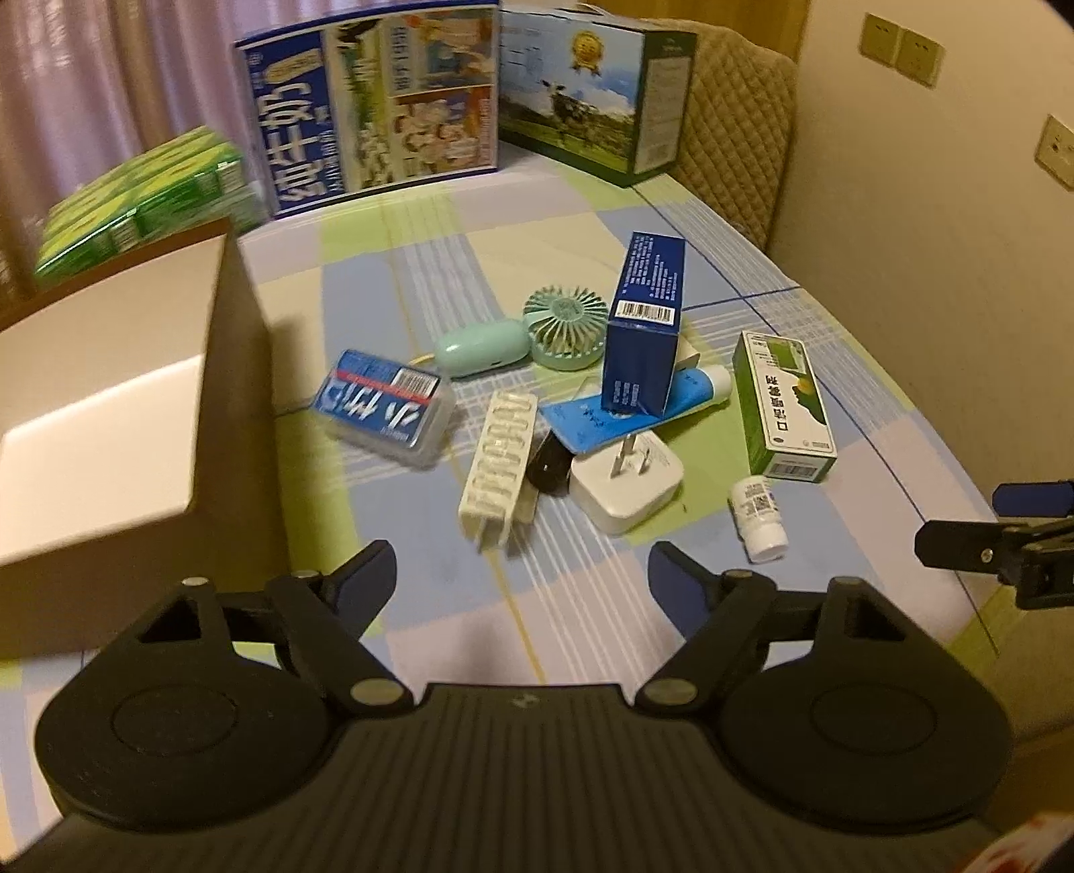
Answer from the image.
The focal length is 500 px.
For my lab report, what is the width of the white plug adapter at pixel <621, 483>?
Around 2.5 inches, I'd say.
what depth is the fan at
Looks like 13.8 inches.
What's the distance from my viewpoint to the white plug adapter at pixel <621, 483>?
I'd say 10.9 inches.
Tell me the distance between the small white bottle at pixel <755, 510> and the fan at pixel <564, 322>.
Around 7.1 inches.
Who's closer to the camera, the small white bottle or the brown box?
Should be the small white bottle.
